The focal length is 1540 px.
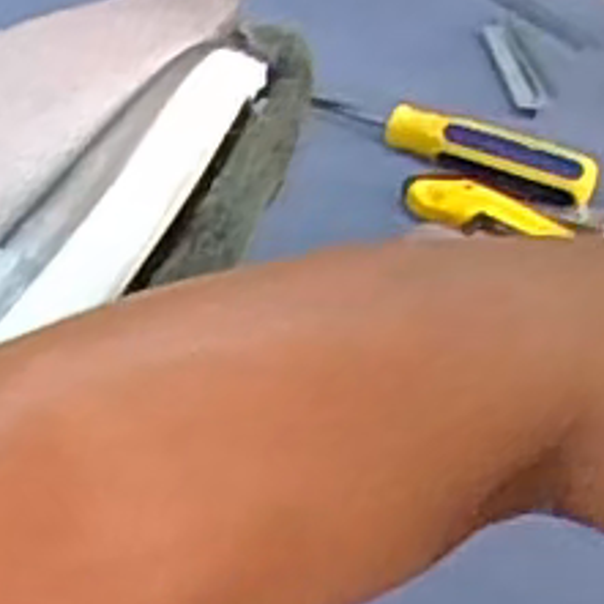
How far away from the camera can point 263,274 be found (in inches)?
13.42

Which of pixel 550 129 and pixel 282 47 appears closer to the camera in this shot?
pixel 282 47

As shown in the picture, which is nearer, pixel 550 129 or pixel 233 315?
pixel 233 315

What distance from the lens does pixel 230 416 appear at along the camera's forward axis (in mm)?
316

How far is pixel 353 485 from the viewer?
0.328 metres

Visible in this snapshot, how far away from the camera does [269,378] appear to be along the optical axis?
1.056 ft

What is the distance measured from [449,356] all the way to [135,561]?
8.2 centimetres

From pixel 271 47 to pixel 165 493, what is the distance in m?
0.180

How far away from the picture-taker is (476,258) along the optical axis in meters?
0.364

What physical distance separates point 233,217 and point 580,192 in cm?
41.3

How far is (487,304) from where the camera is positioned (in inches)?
13.69

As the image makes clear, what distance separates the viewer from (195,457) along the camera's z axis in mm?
310

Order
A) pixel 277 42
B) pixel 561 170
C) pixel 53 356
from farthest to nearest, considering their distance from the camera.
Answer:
1. pixel 561 170
2. pixel 277 42
3. pixel 53 356

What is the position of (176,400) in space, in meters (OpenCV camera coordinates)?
(-0.025, 0.020, 0.313)

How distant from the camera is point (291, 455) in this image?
1.052 ft

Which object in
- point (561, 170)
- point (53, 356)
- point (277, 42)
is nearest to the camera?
point (53, 356)

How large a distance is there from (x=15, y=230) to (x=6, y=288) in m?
0.017

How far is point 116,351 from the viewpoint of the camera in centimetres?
31.9

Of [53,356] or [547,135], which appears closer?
[53,356]

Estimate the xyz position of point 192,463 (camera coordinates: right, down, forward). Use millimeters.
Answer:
(-22, 32, 310)

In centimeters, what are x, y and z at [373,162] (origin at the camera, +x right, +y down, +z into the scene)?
(3.8, -7.4, 81.7)

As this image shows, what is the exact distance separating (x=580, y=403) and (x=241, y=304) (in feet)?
0.253

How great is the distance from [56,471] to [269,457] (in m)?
0.045
